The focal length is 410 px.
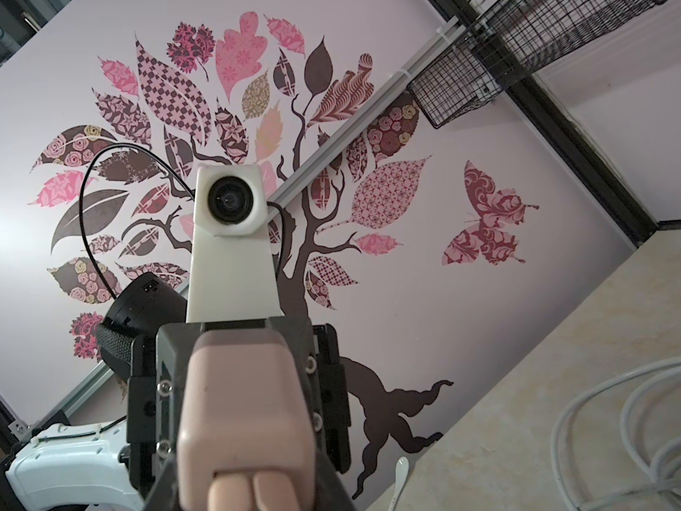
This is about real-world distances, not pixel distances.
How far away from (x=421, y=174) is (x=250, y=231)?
0.62m

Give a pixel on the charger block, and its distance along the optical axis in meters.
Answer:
(243,404), 0.082 meters

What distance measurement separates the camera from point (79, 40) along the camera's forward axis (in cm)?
62.4

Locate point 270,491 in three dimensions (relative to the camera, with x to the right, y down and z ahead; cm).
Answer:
(-1.3, 4.1, 7.5)

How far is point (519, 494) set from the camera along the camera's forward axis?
536 mm

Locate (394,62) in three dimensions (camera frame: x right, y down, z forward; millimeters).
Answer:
(85, -319, 752)

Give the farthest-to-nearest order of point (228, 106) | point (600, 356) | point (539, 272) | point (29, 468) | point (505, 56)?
point (539, 272), point (505, 56), point (228, 106), point (600, 356), point (29, 468)

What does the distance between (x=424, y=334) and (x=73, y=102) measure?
2.387 ft

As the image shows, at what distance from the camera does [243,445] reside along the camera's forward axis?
0.08 metres

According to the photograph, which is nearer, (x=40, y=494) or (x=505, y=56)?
(x=40, y=494)

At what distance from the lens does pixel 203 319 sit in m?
0.17

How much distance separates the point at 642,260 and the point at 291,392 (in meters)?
0.79

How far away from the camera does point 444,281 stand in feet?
2.55

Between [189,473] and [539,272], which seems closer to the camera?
[189,473]

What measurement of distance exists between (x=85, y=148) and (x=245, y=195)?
61.1 cm

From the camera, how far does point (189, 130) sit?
67.2 cm

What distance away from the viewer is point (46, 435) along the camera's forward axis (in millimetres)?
379

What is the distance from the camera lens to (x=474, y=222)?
31.08 inches
